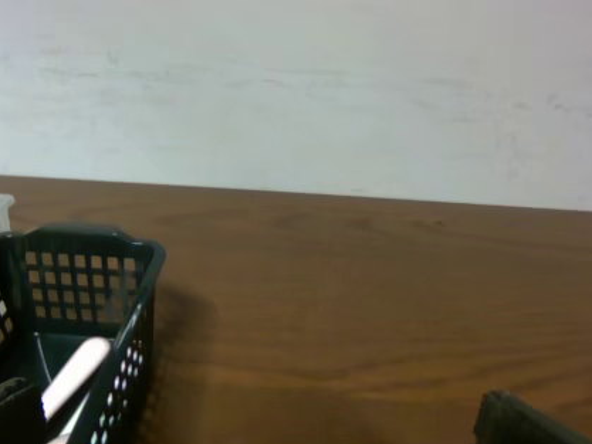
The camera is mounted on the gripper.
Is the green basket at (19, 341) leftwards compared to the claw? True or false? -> true
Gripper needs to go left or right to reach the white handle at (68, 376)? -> Left!
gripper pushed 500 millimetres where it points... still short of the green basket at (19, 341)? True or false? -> false
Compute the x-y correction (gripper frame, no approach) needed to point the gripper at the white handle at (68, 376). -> It's 12.8 centimetres to the left and 13.4 centimetres down.
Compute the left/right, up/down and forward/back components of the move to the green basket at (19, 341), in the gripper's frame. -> The hand-frame displacement from the fingertips to the green basket at (19, 341) is 17.8 centimetres to the left, 13.1 centimetres down and 21.1 centimetres forward.
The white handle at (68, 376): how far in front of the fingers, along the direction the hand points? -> The white handle at (68, 376) is 17.6 centimetres ahead.
